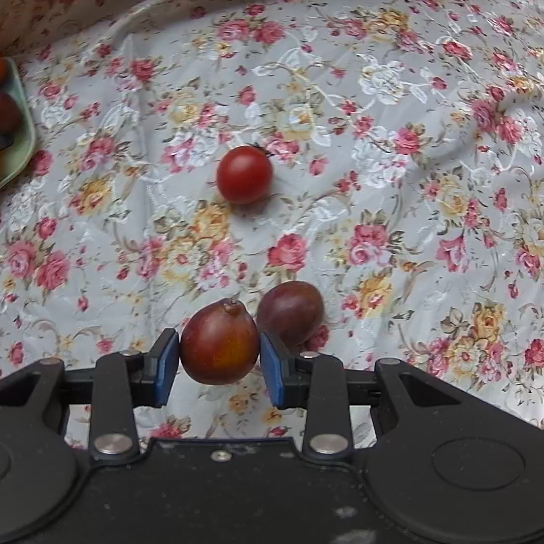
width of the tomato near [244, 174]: 33 mm
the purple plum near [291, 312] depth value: 182 mm
